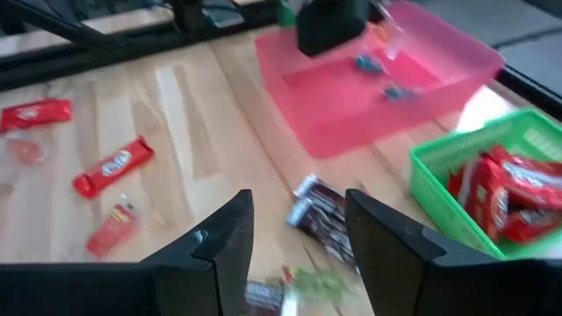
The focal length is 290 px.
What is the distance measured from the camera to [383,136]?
340mm

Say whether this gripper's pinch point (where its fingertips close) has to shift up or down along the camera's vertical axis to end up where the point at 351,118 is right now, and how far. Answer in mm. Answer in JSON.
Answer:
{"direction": "up", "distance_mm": 56}

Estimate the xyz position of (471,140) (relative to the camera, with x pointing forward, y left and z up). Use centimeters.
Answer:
(28.1, -19.0, 1.6)

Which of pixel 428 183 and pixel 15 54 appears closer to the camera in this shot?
pixel 428 183

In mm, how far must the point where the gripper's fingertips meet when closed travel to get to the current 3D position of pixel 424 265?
53

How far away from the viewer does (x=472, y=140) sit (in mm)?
282

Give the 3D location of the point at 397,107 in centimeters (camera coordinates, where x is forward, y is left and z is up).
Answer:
(30.5, -12.6, 5.2)

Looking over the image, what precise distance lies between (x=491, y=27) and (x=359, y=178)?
2525 millimetres

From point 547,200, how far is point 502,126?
0.272 ft

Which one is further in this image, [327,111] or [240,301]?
[327,111]

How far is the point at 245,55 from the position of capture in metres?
0.467

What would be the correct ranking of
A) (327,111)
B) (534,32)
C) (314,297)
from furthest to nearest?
(534,32) → (327,111) → (314,297)

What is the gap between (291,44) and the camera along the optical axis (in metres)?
0.401

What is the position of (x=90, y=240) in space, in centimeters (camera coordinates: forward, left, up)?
(26.4, 17.6, -7.9)

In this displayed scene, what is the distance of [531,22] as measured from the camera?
6.968 feet

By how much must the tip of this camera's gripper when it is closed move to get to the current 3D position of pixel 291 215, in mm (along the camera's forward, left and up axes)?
(162, 0, -38)

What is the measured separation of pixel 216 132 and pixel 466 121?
1.035 ft

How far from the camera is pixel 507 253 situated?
237 mm

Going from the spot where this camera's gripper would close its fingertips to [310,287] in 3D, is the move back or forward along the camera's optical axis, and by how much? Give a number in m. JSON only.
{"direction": "forward", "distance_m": 0.130}

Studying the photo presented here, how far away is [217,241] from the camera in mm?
66

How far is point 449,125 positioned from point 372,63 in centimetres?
14.1

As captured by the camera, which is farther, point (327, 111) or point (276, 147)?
point (327, 111)

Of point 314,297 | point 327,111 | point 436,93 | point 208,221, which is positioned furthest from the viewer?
point 327,111

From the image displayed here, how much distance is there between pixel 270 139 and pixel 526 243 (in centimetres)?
26.2

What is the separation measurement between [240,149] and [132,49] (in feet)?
0.913

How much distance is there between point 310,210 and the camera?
27.3cm

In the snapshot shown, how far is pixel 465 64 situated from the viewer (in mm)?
373
